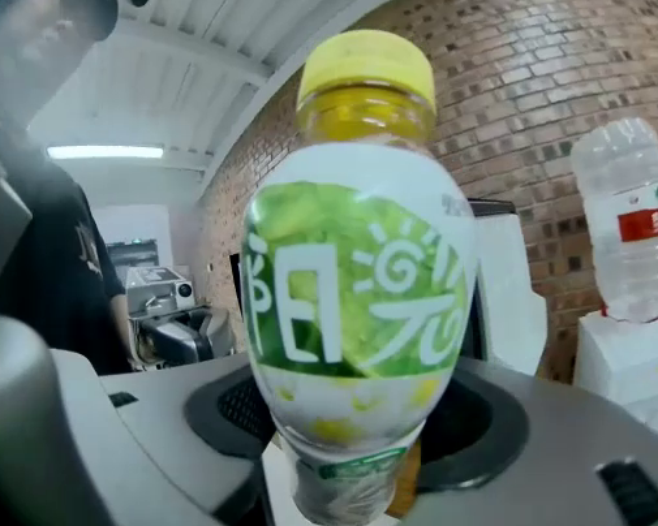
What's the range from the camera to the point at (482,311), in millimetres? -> Approximately 260 mm
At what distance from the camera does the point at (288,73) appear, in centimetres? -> Approximately 107.1 cm
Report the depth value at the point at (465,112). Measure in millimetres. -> Approximately 482 mm
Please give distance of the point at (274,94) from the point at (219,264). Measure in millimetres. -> Approximately 1997 mm
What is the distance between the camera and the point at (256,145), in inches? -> Approximately 56.1 in
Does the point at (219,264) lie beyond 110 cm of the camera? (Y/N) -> Y
